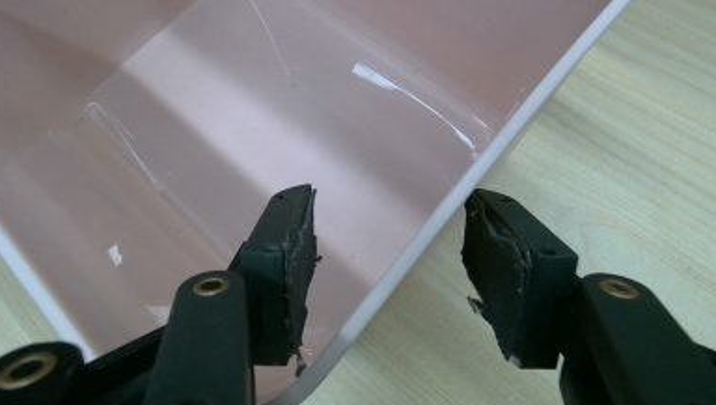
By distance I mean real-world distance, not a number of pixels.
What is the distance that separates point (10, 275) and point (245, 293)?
212 millimetres

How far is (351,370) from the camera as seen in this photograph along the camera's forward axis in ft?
0.596

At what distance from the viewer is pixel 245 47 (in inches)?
9.25

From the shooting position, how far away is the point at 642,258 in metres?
0.189

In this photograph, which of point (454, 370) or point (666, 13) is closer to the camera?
point (454, 370)

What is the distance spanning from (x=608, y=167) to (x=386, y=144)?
4.39 inches

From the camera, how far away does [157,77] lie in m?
0.233

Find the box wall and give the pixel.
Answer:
(481, 157)

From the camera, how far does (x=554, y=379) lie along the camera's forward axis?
0.176m

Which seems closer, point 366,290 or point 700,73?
point 366,290

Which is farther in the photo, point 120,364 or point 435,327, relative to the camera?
point 435,327

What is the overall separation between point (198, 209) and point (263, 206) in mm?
34

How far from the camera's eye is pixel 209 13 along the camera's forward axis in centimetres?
24.4

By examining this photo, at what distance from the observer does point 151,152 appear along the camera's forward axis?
0.719ft

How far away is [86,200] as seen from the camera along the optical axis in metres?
0.211

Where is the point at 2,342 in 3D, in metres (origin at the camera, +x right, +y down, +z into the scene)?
(-0.173, 0.068, 0.196)

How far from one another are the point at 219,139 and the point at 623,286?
7.80 inches

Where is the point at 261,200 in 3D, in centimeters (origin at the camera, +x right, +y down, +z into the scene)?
(-4.9, -0.1, 20.6)
